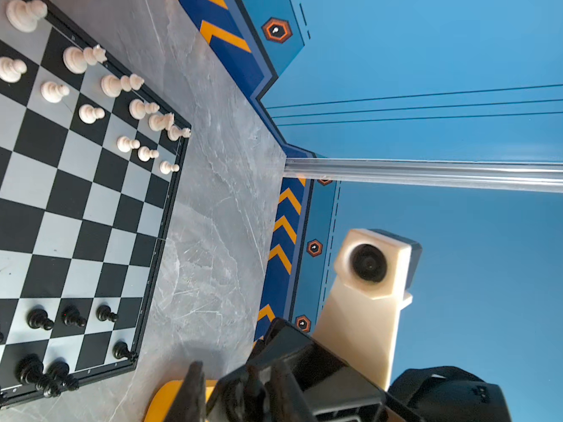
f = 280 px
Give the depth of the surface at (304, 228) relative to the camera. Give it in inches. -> 33.6 inches
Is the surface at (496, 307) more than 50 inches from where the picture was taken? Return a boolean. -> false
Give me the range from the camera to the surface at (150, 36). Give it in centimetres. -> 34.2 centimetres
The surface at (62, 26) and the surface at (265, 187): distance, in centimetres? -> 52.8 centimetres
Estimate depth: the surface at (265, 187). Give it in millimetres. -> 723 millimetres
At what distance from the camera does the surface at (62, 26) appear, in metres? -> 0.225 metres
